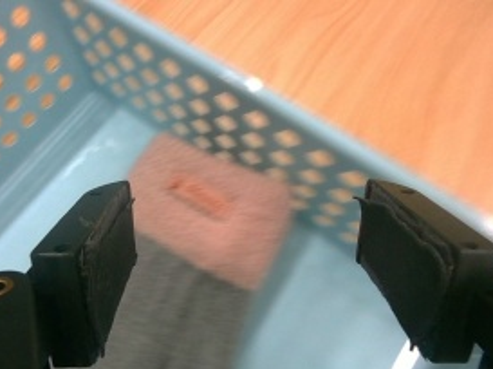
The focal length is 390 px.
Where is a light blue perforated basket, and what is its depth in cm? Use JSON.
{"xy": [80, 80], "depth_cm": 22.9}
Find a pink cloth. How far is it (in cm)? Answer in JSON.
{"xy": [212, 208], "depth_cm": 18.3}
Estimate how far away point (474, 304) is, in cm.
7.3
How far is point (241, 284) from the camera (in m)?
0.176
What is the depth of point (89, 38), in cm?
19.6
